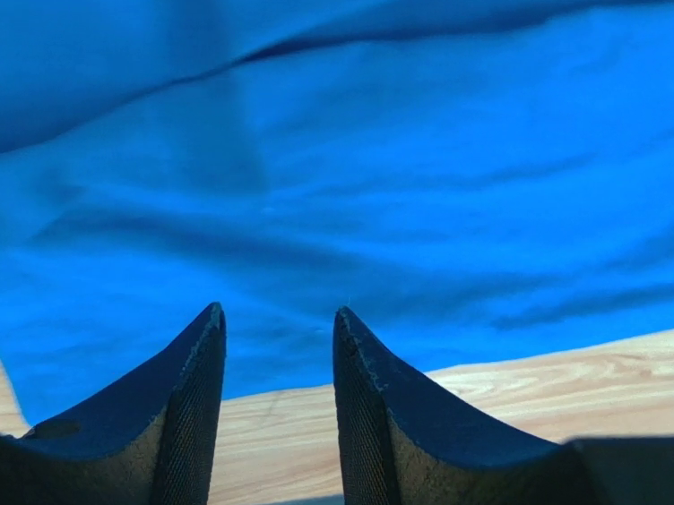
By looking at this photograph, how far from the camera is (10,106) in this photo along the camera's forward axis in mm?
158

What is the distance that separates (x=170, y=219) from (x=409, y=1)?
101mm

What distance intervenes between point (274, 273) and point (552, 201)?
101mm

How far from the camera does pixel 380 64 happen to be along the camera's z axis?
16.6cm

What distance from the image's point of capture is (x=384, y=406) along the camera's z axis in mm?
85

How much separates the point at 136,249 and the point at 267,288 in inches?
1.98

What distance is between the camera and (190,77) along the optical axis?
162mm

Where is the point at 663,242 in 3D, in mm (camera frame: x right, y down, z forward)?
(121, -4, 229)

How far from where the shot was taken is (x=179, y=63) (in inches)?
6.25

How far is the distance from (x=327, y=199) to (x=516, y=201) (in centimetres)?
6.6

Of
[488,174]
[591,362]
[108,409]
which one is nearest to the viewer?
[108,409]

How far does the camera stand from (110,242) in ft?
0.637

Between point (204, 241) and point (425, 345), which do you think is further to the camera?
point (425, 345)

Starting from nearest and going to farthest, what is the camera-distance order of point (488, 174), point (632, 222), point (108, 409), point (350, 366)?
1. point (108, 409)
2. point (350, 366)
3. point (488, 174)
4. point (632, 222)

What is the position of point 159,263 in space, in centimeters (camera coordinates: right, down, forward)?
(-6.3, 0.4, 20.3)

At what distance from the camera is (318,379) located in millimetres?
254

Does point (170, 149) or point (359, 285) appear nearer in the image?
point (170, 149)

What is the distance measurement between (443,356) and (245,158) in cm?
12.7

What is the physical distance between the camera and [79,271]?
0.649 ft

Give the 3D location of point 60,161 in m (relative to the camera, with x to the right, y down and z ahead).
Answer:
(-0.086, -0.028, 0.172)

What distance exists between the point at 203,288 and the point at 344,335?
10.6 cm

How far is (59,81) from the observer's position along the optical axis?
0.156m

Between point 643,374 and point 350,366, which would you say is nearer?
point 350,366
